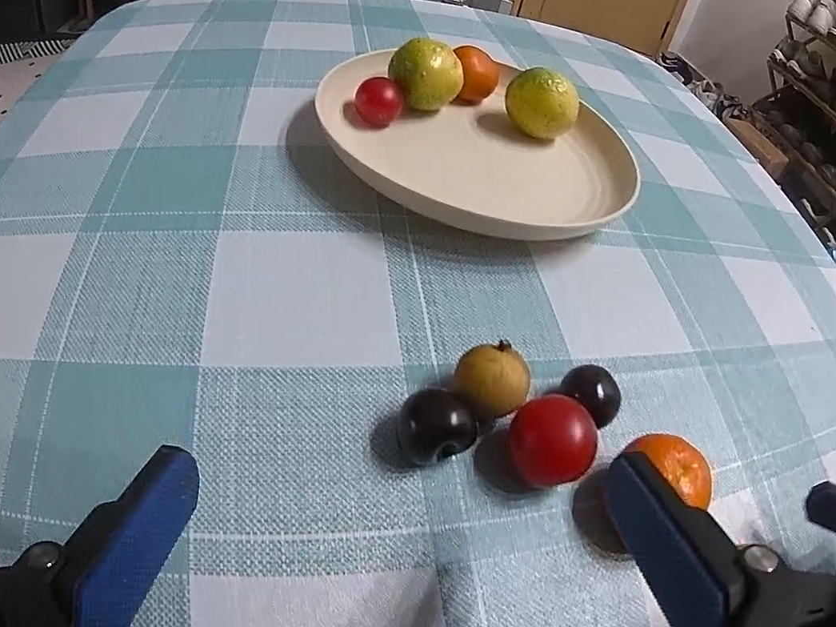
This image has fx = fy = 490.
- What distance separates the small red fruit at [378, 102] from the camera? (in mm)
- Roughly 270 millimeters.
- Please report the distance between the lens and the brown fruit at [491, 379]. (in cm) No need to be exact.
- Roughly 16 centimeters.
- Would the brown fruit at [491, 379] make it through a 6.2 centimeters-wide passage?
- Yes.
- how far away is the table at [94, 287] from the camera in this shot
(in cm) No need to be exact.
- Roughly 18 centimeters.
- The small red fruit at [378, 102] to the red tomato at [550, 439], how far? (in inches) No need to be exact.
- Roughly 8 inches.
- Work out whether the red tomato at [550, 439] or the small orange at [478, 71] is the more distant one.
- The small orange.
